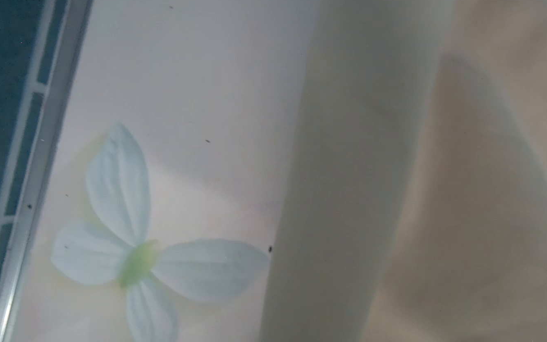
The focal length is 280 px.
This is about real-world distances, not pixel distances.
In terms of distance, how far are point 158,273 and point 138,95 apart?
9.1 cm

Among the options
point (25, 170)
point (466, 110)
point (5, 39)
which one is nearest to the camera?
point (466, 110)

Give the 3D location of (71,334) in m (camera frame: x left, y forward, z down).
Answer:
(0.120, 0.155, 0.090)

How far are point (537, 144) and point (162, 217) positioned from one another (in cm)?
17.7

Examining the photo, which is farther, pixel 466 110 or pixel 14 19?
pixel 14 19

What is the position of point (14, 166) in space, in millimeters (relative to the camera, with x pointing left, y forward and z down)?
(180, 203, -2)

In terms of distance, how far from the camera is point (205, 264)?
0.483 feet

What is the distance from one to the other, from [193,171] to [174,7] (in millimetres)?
77

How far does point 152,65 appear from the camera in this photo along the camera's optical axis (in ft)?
0.519

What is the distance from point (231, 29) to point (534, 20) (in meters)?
0.134

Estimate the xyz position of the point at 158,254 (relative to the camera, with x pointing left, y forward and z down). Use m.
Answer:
(0.064, 0.151, 0.044)

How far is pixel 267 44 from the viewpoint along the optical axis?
0.150 meters

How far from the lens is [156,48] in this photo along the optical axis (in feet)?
0.520

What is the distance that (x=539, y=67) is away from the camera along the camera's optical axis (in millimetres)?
119

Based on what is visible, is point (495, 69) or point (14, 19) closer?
point (495, 69)

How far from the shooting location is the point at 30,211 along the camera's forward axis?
0.214 m

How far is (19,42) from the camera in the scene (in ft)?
0.624

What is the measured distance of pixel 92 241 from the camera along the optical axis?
0.156 m

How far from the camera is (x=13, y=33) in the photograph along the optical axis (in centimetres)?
18.7

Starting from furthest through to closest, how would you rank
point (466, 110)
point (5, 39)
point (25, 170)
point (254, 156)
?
point (25, 170)
point (5, 39)
point (254, 156)
point (466, 110)

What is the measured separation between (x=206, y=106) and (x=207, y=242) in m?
0.067

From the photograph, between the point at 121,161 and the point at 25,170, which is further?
the point at 25,170

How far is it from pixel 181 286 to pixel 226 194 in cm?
5.5
